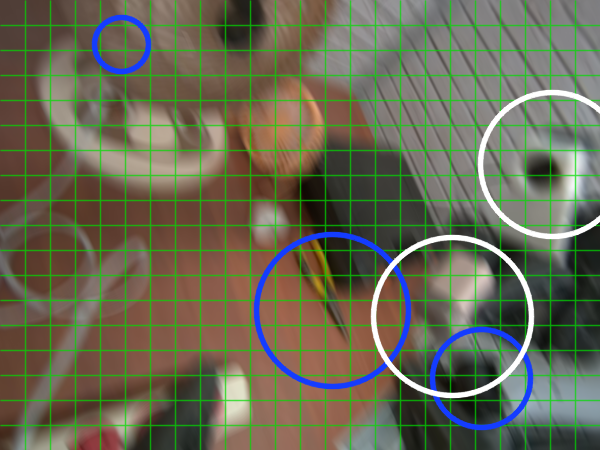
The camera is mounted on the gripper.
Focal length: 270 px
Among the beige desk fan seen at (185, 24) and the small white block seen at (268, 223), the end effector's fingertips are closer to the beige desk fan.
